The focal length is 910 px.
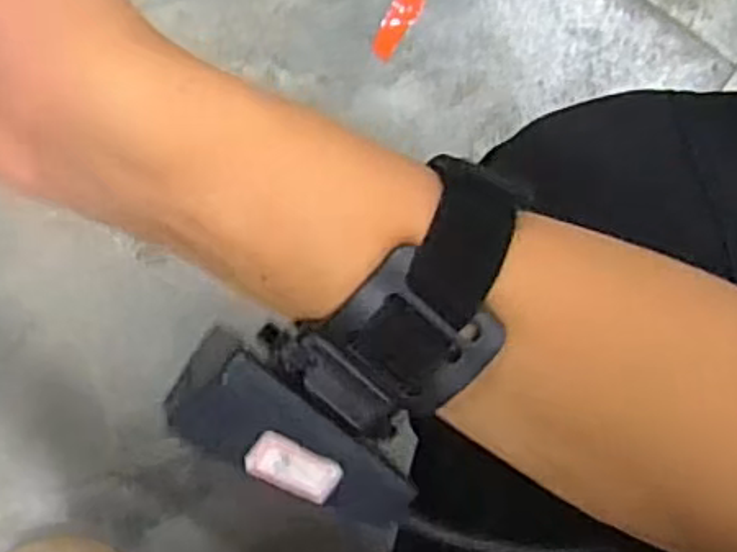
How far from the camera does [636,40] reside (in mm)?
645

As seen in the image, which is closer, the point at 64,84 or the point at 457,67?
the point at 64,84

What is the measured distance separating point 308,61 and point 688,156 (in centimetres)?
38.3

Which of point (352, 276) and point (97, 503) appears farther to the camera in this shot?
point (97, 503)

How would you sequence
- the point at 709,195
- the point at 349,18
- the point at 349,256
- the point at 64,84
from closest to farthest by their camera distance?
the point at 64,84 < the point at 349,256 < the point at 709,195 < the point at 349,18

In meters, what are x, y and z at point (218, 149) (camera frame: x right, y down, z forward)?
(-0.034, -0.028, 0.204)

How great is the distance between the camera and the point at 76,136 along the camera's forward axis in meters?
0.200

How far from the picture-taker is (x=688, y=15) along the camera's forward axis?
2.122ft

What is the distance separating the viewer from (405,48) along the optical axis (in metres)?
0.632

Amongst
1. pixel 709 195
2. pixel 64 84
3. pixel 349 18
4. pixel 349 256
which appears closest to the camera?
pixel 64 84

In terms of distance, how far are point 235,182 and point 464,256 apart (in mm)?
56

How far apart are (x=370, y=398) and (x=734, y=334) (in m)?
0.093

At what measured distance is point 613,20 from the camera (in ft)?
2.109

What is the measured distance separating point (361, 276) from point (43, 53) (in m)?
0.085

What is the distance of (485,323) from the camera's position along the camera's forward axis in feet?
0.721

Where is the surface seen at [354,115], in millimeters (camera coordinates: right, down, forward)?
(-10, -111, 631)

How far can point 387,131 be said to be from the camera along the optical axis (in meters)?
0.634

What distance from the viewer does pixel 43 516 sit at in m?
0.643

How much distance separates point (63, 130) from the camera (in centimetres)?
20.0

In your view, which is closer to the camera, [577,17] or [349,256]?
[349,256]

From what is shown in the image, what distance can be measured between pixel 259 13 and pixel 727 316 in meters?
0.473

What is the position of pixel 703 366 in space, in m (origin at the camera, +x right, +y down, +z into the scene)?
(0.083, 0.022, 0.225)
